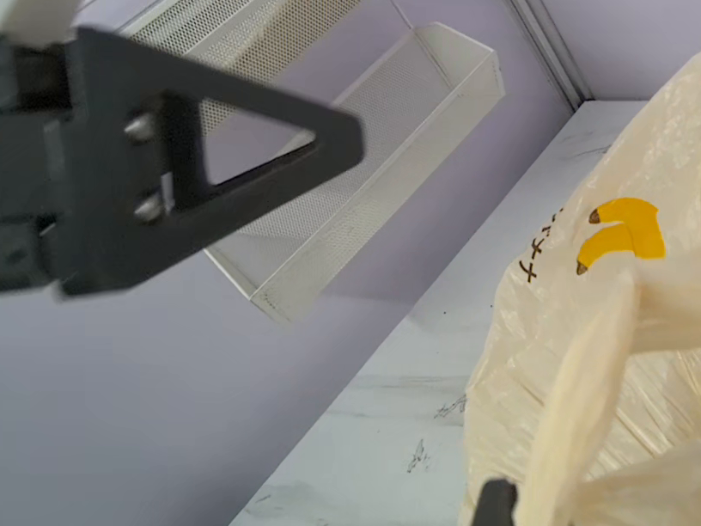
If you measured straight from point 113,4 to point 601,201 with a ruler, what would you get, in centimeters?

53.4

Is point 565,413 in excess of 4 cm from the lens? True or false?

true

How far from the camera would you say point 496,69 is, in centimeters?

56.8

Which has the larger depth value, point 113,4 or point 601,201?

point 113,4

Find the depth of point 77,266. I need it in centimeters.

18.2

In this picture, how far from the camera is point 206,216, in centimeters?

18.6

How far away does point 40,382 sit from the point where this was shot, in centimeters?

67.8

